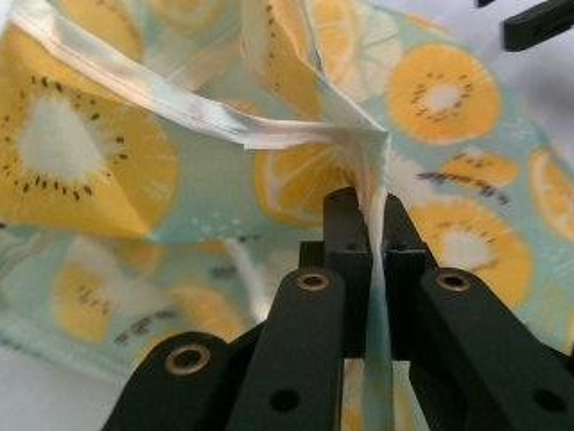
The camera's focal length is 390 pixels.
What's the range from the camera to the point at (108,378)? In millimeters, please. ~158 mm
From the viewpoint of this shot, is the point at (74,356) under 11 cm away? no
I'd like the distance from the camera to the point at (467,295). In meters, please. ~0.067 m
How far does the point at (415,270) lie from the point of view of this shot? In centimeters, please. ~8.1 cm
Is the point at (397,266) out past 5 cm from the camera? yes
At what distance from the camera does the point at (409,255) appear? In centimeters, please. ~8.0 cm
